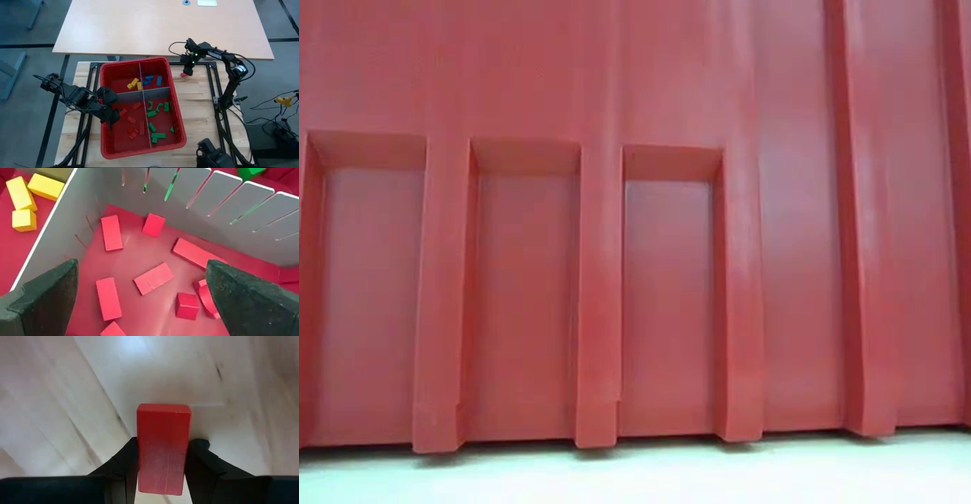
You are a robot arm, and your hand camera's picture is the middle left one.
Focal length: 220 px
[request] Report the horizontal and vertical correction that brings the gripper in line with the red blocks at pixel <154, 277>. Use inches.
[reply] 1.6 inches to the right, 5.5 inches down
[request] What's the along-axis gap between the gripper tips and the yellow blocks at pixel <45, 185>, in inches?
[reply] About 11.6 inches
[request] For alignment with the yellow blocks at pixel <45, 185>, would you move the gripper left or right?
[reply] Left
